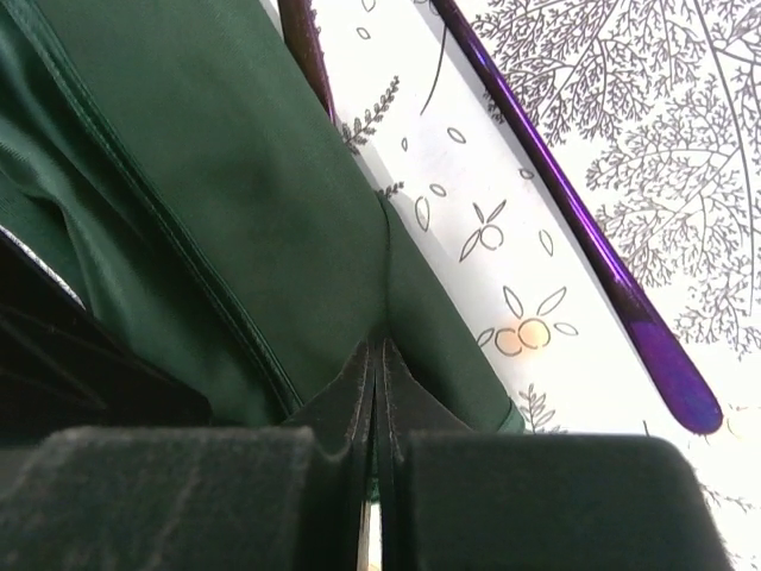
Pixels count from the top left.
Suppose the picture is rotated 270 degrees counterclockwise. Is the slim shiny purple utensil handle at (x=576, y=226) then in the bottom or top half?

Bottom.

Rotating the image by a full turn, which half holds the napkin at (x=227, y=202), left or right?

Left.

